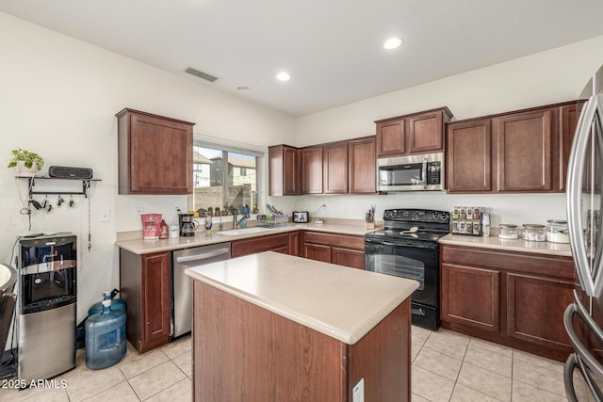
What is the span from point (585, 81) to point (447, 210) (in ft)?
5.77

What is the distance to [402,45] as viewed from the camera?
2.62 m

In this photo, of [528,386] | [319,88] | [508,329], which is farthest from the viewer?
[319,88]

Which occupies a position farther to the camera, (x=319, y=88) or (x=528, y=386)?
(x=319, y=88)

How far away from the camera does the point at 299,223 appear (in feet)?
14.8

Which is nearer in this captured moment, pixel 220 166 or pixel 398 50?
pixel 398 50

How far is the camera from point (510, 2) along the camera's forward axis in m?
2.04

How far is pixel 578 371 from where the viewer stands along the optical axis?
1.21 m

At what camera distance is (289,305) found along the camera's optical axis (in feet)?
3.40

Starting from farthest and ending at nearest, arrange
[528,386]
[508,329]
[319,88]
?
[319,88]
[508,329]
[528,386]

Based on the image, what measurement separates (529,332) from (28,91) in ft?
15.8

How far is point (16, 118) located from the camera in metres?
2.23

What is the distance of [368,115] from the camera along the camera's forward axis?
4.05m

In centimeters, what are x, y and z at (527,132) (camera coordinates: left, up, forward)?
(-217, 66, 257)

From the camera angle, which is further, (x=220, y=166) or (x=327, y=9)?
(x=220, y=166)

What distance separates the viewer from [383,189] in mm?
3463

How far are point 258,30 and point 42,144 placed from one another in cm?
216

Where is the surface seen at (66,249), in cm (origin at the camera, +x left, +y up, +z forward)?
(188, -38, 214)

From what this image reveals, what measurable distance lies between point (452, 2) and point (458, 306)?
268 cm

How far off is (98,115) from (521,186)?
423cm

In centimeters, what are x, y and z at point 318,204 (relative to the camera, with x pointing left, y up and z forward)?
(-30, -7, 462)

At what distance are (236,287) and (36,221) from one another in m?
2.28

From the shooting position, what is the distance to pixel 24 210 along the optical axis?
223cm
